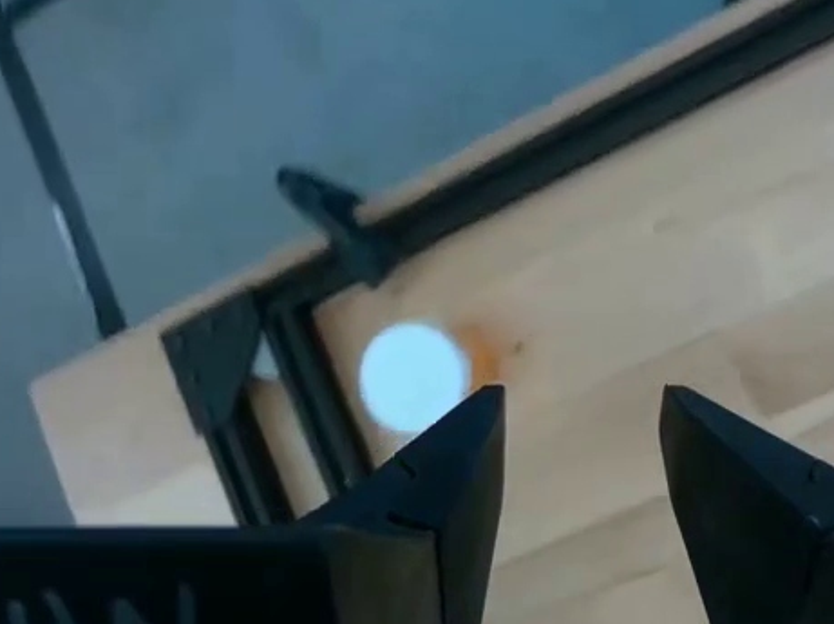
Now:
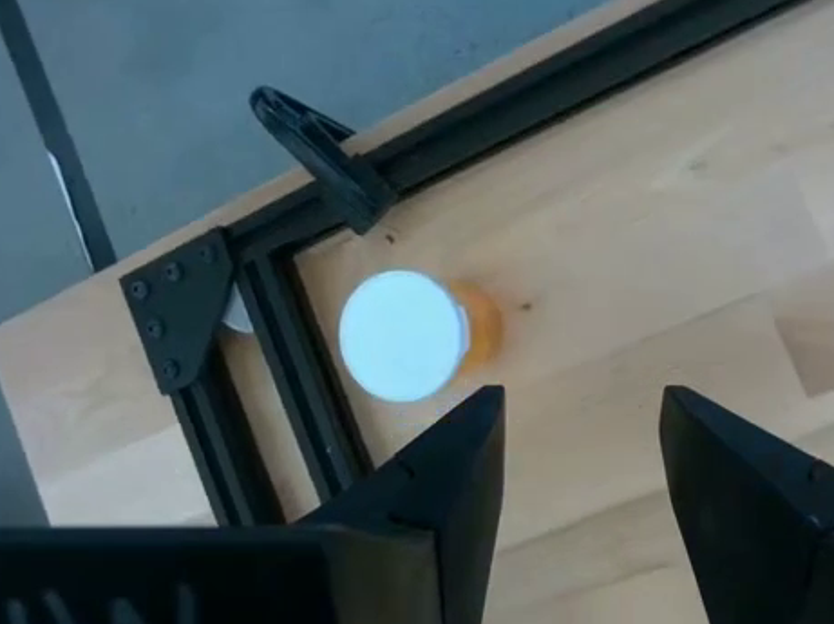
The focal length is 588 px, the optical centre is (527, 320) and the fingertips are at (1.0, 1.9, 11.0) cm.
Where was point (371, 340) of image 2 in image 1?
[387, 384]
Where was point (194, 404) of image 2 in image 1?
[226, 444]
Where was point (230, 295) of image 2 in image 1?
[258, 347]
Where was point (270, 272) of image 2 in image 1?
[293, 325]
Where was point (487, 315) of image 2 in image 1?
[485, 358]
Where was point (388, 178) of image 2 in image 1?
[396, 240]
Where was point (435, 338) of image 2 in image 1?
[441, 379]
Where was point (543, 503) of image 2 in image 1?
[541, 518]
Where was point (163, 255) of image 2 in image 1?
[198, 312]
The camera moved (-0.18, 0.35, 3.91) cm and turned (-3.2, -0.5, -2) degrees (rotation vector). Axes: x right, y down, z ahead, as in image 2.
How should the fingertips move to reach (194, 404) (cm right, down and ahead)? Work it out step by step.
Match in image 1: (226, 444)
Lens distortion: small
With the camera's turn undone = (226, 444) rotated by (3.2, 0.5, 2) degrees = (232, 399)
Disparity in x = 232 − 194 = 38 px
Pixels from centre = 232 − 527 = -295 px
Depth = (focal length × move right − pixels from centre × move ahead) / disparity = (588 × (-0.18) − (-295) × 3.91) / 38 = (-105.84 − (-1153.45)) / 38 = 1047.61 / 38 = 27.6 cm
Right of the camera ≈ -15.8 cm
Down from the camera ≈ 3.9 cm
Offset = (right, down, depth) − fingertips = (-15.8, 3.9, 27.6) − (1.0, 1.9, 11.0) = (-16.8, 2.0, 16.6) cm
Would the fingertips close on that exact spot? no
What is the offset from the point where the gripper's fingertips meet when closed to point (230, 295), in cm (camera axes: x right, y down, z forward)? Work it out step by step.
Match in image 1: (258, 347)
Lens distortion: small
With the camera's turn undone = (258, 347) rotated by (3.2, 0.5, 2) degrees = (264, 305)
Disparity in x = 264 − 230 = 34 px
Pixels from centre = 264 − 527 = -263 px
Depth = (focal length × move right − pixels from centre × move ahead) / disparity = (588 × (-0.18) − (-263) × 3.91) / 34 = (-105.84 − (-1028.33)) / 34 = 922.49 / 34 = 27.1 cm
Right of the camera ≈ -13.8 cm
Down from the camera ≈ -1.2 cm
Offset = (right, down, depth) − fingertips = (-13.8, -1.2, 27.1) − (1.0, 1.9, 11.0) = (-14.8, -3.1, 16.1) cm
Would the fingertips close on that exact spot? no
